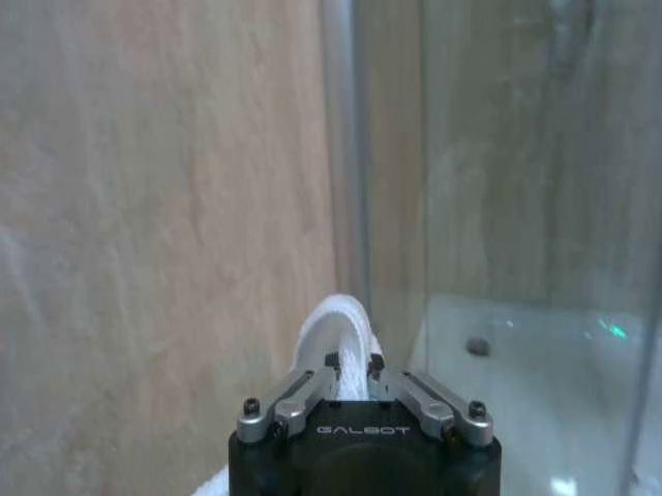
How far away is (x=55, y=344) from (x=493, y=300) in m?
0.439

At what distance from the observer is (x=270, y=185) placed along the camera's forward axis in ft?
1.151

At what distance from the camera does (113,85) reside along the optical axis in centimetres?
20.3

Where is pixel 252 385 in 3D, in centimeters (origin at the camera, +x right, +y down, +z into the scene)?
(-8.7, 10.3, 34.6)

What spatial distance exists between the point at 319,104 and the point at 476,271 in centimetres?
25.6

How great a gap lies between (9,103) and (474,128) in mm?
400

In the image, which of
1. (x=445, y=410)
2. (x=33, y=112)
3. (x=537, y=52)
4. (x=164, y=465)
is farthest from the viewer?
(x=537, y=52)

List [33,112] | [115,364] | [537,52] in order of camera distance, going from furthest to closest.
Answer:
[537,52], [115,364], [33,112]

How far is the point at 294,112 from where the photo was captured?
378 millimetres

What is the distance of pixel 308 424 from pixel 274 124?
26.9 cm

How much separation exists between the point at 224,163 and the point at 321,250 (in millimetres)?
191

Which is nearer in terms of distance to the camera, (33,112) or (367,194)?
(33,112)

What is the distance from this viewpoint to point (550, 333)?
41.7 cm

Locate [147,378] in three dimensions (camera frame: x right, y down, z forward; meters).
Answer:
(-0.134, 0.067, 0.236)

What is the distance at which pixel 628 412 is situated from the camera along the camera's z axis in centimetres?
40.3

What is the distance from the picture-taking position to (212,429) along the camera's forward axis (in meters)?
0.296

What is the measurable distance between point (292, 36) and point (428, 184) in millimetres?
209

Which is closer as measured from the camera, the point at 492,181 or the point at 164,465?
the point at 164,465

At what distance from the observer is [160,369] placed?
0.806 ft

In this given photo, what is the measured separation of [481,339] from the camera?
17.81 inches

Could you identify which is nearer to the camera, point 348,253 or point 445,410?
point 445,410

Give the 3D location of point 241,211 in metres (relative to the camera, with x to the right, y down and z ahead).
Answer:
(-0.089, -0.028, 0.314)

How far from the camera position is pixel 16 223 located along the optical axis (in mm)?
166
